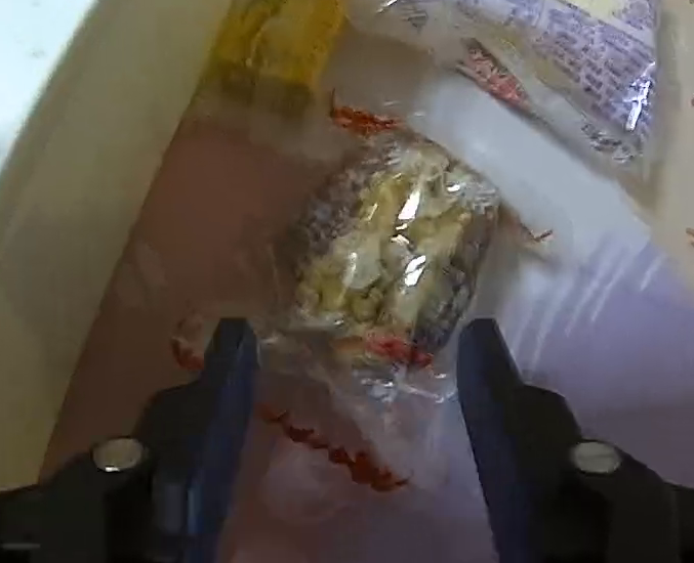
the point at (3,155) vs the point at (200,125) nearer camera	The point at (3,155).
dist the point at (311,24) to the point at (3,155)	10.6 centimetres.
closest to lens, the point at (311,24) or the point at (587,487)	The point at (587,487).
